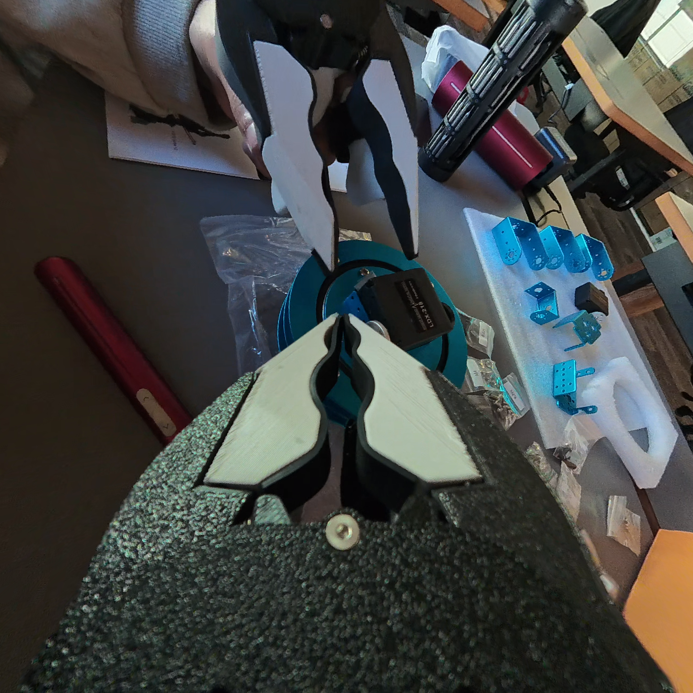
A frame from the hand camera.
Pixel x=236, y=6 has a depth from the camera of 4.9 inches.
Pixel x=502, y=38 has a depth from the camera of 11.3 inches.
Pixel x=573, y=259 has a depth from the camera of 17.3 inches.
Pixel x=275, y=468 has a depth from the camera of 2.6 inches.
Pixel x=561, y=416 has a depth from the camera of 12.5 inches.
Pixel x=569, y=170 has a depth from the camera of 76.6 inches.
